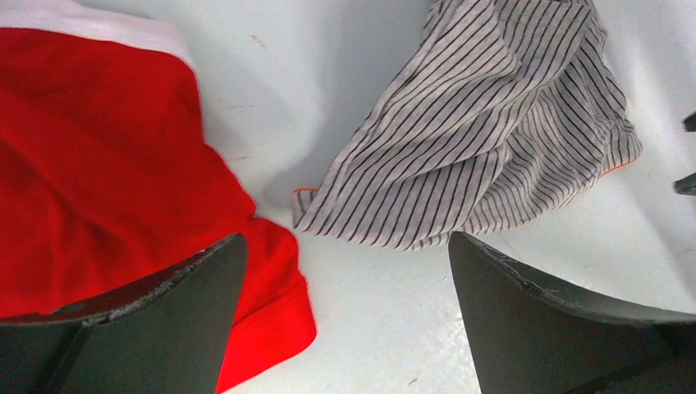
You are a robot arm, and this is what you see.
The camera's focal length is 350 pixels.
- How far does the dark striped cloth at pixel (496, 130) sit to either side of the jaws in centimetres? Leave out the unit. Count left as positive.
= -9.8
- I need the distance between the fingertips and the red cloth at pixel (124, 196). Report lengths in centimetres. Leave out the unit.
= 9.3
- How far is it, along the gripper's heading, from the fingertips to the dark striped cloth at pixel (496, 130) in centimetres? Leave out the unit.
= 10.0
